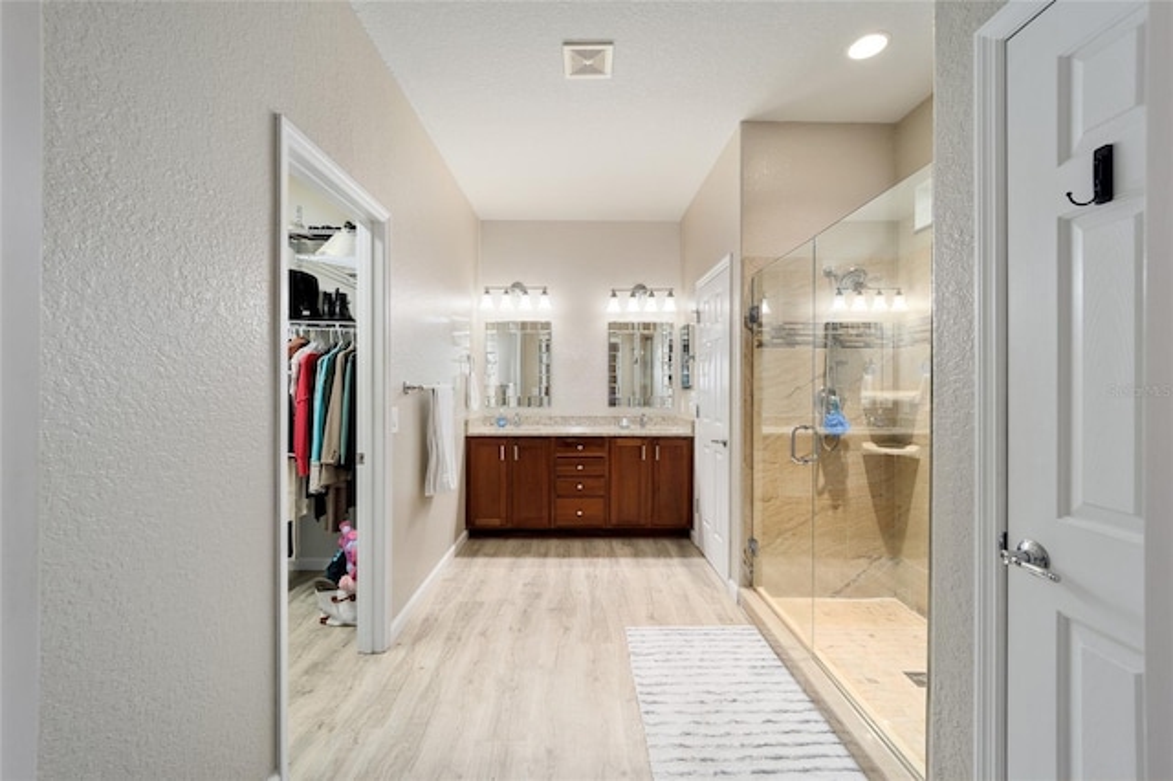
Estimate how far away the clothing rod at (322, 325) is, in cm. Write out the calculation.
Edge pixels: (289, 325), (356, 325)
Real size ≈ 37.7 cm
Size in the image = 356 − 289 = 67 px
Focal length ≈ 620 px
Distance from the camera = focal length × real size ÷ size in the image = 620 × 37.7 ÷ 67 = 348.9 cm
